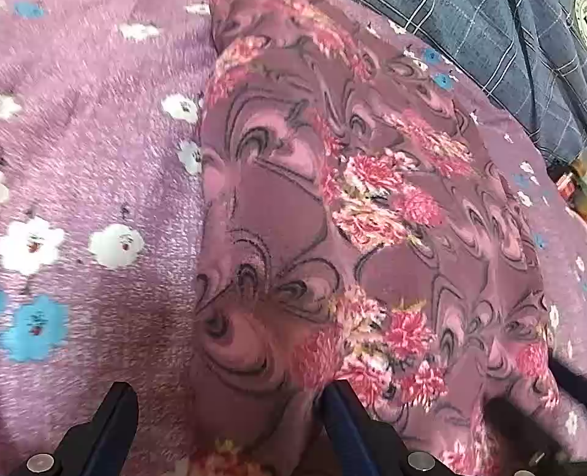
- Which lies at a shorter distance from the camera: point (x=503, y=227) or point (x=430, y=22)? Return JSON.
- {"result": "point (x=503, y=227)"}
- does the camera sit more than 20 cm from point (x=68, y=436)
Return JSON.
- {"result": false}
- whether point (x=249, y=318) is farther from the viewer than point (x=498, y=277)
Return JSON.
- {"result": false}
